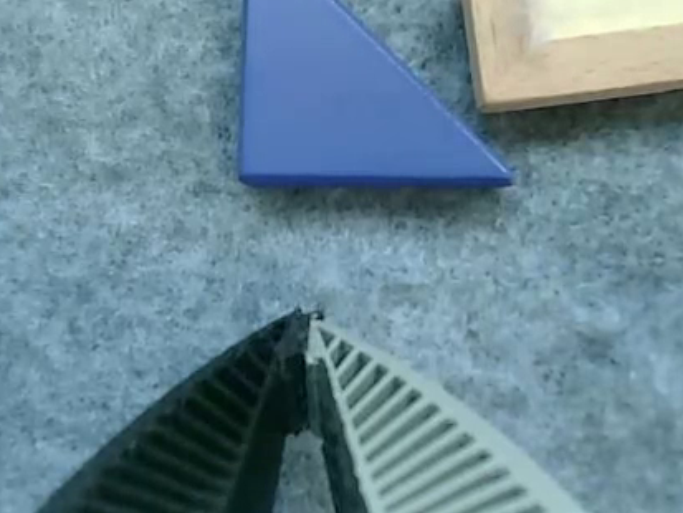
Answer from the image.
### Depth reading at the spot at pixel column 392, row 293?
Roughly 0.133 metres.

### Find the distance between the dark blue triangle seen at column 329, row 91 and the camera.
Roughly 0.127 metres.

### distance the spot at pixel column 278, row 353 and the spot at pixel column 62, row 475
Roughly 0.050 metres.

### What is the depth value of the spot at pixel column 73, row 366?
Roughly 0.136 metres.

### What depth would a depth sensor at the camera report for the spot at pixel column 278, row 353?
Roughly 0.116 metres.

